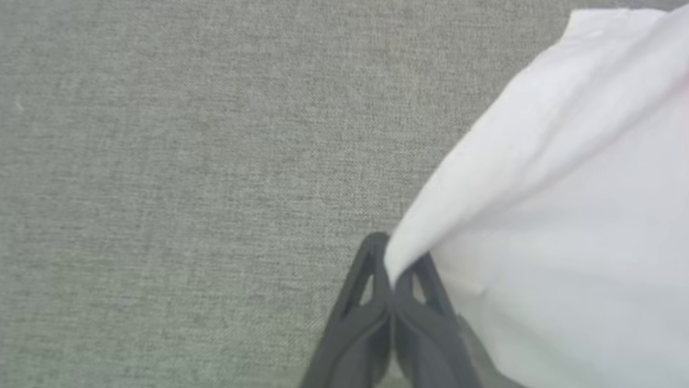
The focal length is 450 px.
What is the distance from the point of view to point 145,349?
140mm

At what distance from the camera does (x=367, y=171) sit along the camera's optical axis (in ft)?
0.490

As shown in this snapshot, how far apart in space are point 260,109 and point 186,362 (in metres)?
0.085

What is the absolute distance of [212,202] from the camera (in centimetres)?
15.3

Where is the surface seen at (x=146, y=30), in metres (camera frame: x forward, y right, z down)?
(0.184, -0.075, -0.062)

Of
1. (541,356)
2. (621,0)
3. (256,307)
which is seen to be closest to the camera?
(541,356)

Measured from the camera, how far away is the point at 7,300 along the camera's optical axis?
5.96 inches

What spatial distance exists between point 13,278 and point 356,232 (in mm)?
110

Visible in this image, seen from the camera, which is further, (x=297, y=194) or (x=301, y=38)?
(x=301, y=38)

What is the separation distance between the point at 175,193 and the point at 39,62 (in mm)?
83

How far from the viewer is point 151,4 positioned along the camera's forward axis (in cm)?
18.9

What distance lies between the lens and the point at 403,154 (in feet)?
0.491

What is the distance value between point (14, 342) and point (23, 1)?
139 millimetres

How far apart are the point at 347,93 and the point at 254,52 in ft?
0.130

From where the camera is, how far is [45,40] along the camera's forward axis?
0.622ft

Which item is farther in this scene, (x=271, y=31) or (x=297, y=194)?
(x=271, y=31)

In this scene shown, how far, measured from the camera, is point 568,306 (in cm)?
11.7

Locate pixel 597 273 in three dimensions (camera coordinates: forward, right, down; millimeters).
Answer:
(121, 73, 23)

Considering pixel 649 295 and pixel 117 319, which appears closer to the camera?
pixel 649 295

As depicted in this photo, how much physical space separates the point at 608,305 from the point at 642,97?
66mm

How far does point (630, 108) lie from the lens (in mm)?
128

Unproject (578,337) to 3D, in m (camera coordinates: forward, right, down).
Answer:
(0.115, 0.064, 0.040)

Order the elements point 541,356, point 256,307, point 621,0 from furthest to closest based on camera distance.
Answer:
point 621,0
point 256,307
point 541,356
